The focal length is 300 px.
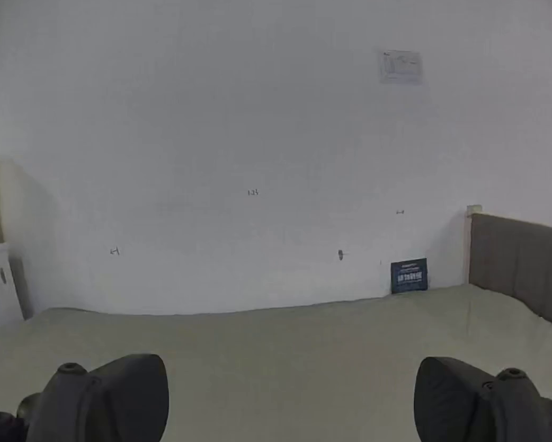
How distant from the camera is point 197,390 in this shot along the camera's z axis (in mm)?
652

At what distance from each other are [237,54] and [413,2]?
2.929 feet

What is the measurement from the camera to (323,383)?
65.2cm

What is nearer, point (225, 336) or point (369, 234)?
point (225, 336)

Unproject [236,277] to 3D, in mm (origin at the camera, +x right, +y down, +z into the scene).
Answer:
(-164, 234, 1223)

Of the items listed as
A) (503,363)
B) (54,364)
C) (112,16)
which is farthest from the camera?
(112,16)

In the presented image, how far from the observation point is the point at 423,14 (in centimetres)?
111.1

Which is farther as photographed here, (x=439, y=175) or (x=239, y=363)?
(x=439, y=175)

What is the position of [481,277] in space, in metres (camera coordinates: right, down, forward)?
(0.838, 0.232, 1.028)

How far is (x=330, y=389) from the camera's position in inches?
24.51

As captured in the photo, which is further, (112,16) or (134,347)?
(112,16)

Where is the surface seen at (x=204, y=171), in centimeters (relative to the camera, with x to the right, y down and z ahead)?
(-28.9, -19.8, 117.8)

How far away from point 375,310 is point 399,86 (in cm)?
94.1

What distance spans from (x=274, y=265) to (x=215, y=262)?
0.795 feet

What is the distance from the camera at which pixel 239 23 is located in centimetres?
111.1

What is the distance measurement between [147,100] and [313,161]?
2.463 ft

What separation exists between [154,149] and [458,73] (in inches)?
55.95

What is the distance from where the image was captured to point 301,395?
2.017 ft

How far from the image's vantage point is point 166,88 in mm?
1138

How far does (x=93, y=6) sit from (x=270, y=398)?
5.853 ft

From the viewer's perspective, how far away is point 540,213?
3.998ft

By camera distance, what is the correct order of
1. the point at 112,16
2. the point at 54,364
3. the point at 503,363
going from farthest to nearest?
the point at 112,16 → the point at 54,364 → the point at 503,363

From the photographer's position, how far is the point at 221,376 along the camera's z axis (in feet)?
2.342
